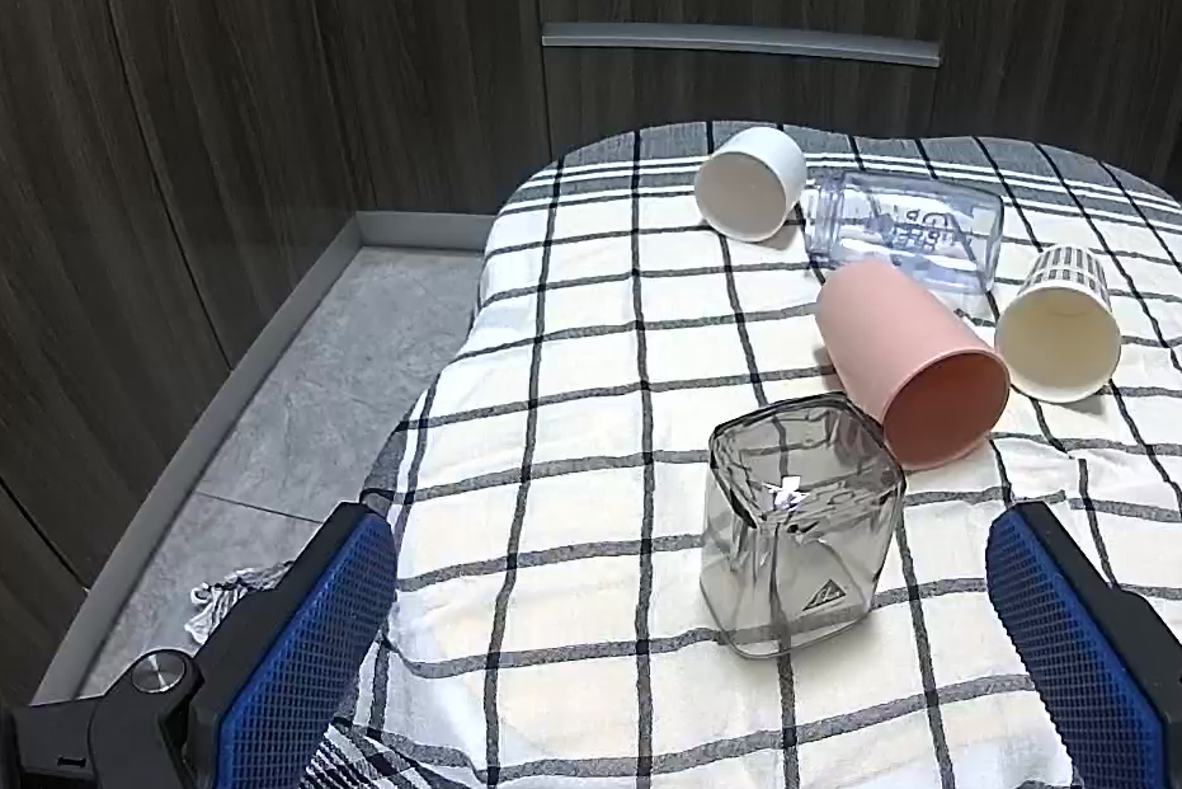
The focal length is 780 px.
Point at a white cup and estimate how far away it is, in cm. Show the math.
Position in the image: (752, 184)
Opposite edges: (713, 226), (793, 139)
Size in pixels = √((793 - 713)² + (226 - 139)²) = 118 px
Physical size ≈ 8.3 cm
Depth = focal length · physical size / size in pixels = 780 · 8.3 / 118 = 54.9 cm
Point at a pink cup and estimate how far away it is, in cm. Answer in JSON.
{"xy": [907, 365], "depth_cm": 34.2}
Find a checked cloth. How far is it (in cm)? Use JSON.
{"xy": [646, 681], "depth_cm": 28.4}
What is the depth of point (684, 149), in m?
0.658
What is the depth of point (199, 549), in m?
0.844
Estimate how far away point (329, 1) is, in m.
1.100
